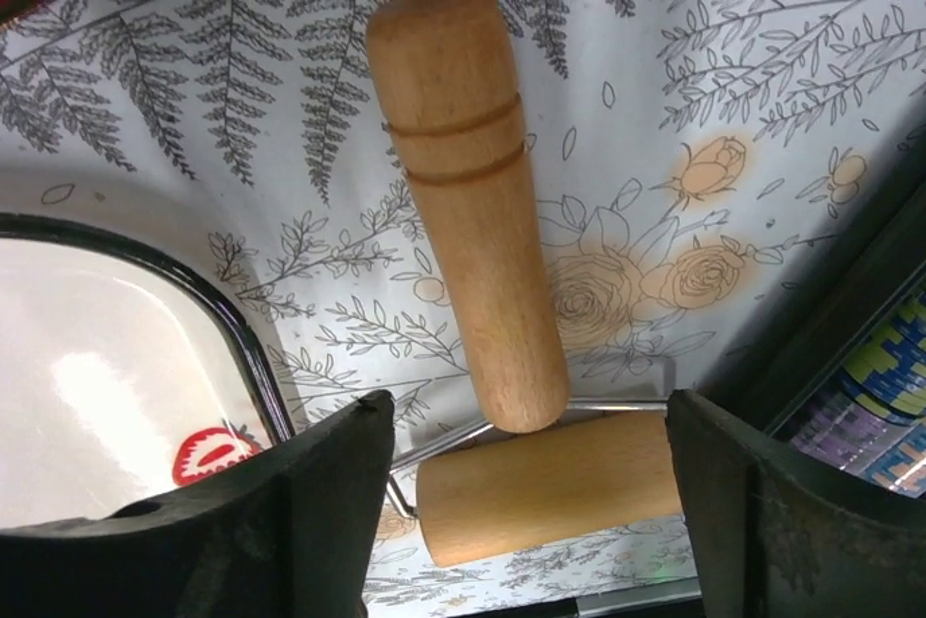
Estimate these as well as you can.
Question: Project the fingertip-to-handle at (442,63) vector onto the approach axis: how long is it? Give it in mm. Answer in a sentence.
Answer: For the fingertips to be even with the handle at (442,63), the arm must advance 23 mm.

